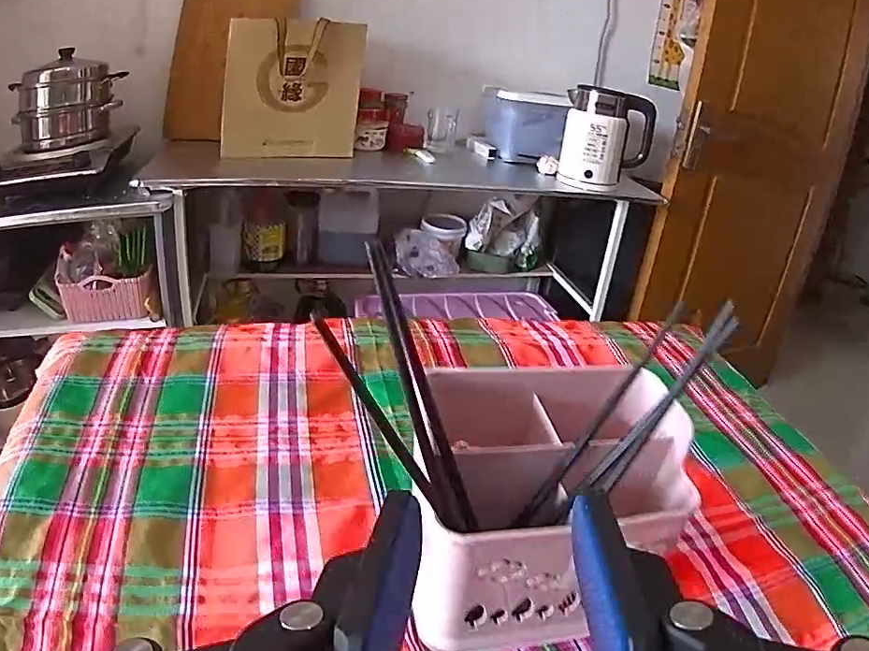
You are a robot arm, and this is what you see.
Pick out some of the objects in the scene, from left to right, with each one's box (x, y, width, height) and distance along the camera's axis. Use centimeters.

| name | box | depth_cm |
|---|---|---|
| pink plastic basket | [56, 268, 104, 56] | 97.1 |
| beige paper bag | [221, 19, 146, 139] | 109.4 |
| pink plastic basket | [354, 291, 205, 31] | 158.9 |
| blue-gray plastic container | [482, 87, 89, 78] | 138.6 |
| white electric kettle | [558, 84, 99, 105] | 123.8 |

